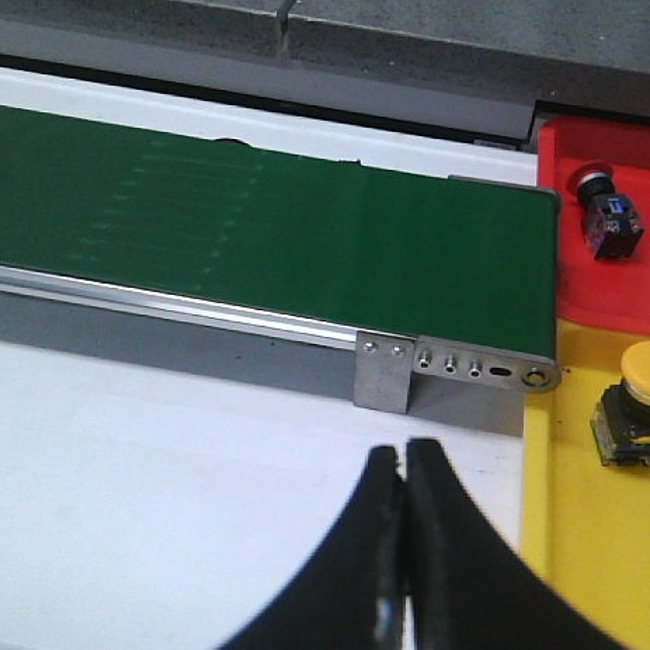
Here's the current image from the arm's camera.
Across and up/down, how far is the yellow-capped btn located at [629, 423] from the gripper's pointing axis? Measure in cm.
12.2 to the right, 12.2 down
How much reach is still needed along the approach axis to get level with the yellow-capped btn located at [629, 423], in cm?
23.8
